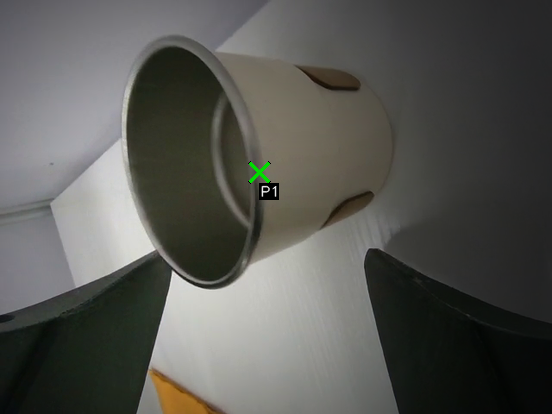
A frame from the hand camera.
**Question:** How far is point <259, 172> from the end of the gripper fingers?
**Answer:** About 2.7 in from point <259, 172>.

